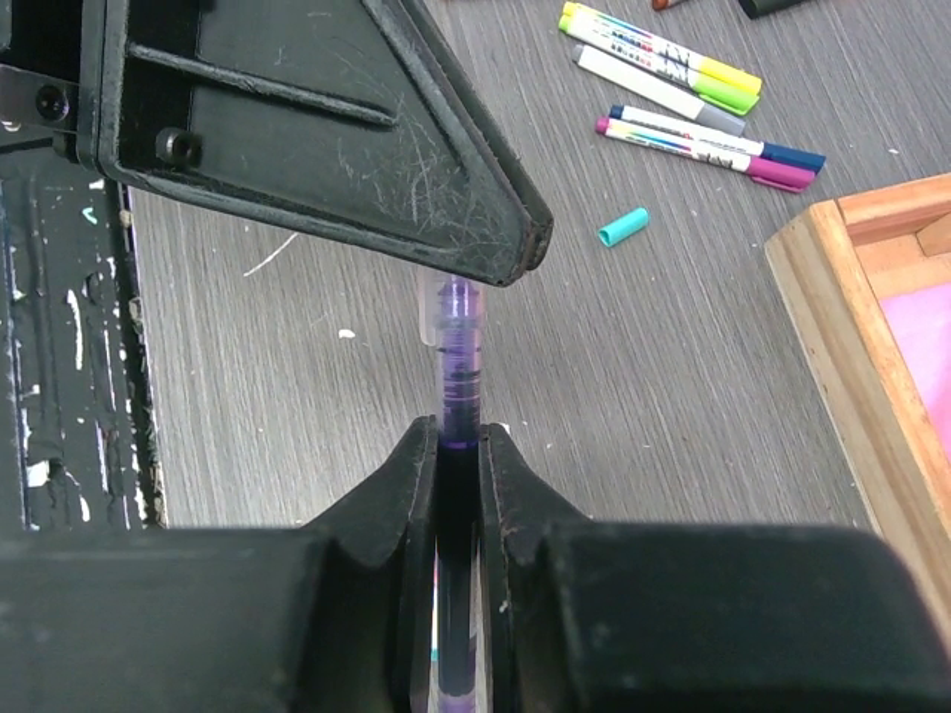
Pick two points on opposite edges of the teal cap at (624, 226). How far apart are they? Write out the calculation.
Actual span: about 3.3 cm
Edges: (602, 240), (649, 213)
Span in pixels = sqrt((649 - 602)^2 + (240 - 213)^2) = 54 px
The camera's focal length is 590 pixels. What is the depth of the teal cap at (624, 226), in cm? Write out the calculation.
Depth = focal length * actual span / span in pixels = 590 * 3.3 / 54 = 36.1 cm
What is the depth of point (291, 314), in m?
0.34
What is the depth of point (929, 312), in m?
0.34
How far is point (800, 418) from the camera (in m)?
0.34
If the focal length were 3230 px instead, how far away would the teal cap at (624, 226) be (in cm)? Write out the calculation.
Depth = focal length * actual span / span in pixels = 3230 * 3.3 / 54 = 197.4 cm
